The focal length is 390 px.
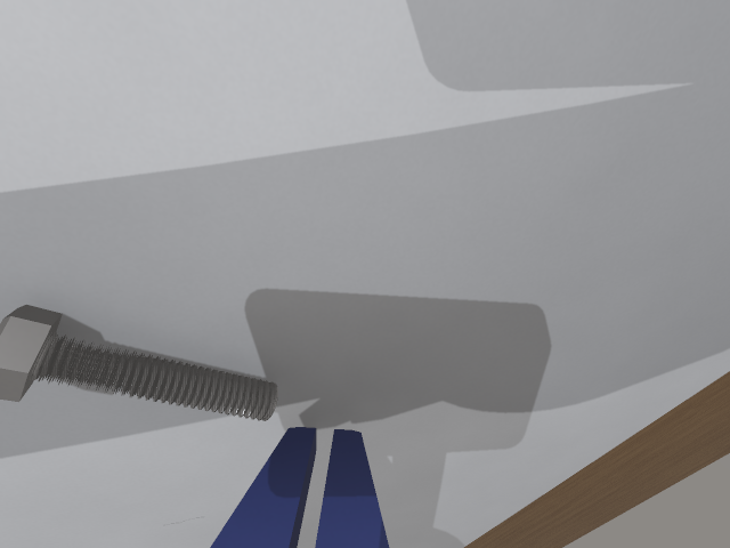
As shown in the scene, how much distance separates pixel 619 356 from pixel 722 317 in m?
0.03

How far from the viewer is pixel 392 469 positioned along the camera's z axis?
0.13 m

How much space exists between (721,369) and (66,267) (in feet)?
0.59

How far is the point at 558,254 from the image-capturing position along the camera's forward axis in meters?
0.08

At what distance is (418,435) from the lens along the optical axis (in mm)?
115

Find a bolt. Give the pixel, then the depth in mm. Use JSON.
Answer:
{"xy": [139, 375], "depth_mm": 67}

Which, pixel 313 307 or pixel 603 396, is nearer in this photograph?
pixel 313 307

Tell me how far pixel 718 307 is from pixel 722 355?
29mm

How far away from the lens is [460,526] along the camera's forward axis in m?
0.17

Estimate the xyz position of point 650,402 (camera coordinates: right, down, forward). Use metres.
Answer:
(0.097, 0.043, 0.133)

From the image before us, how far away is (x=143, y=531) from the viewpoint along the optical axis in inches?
4.63

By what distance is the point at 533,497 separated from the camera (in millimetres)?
167

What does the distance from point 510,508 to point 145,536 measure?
0.14 m

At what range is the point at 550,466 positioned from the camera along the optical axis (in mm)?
150

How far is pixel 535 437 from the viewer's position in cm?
13.2

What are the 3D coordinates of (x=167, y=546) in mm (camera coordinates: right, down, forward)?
(-64, 88, 127)

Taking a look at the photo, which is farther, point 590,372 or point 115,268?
point 590,372

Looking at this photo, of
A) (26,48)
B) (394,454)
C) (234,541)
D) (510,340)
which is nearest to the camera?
(26,48)
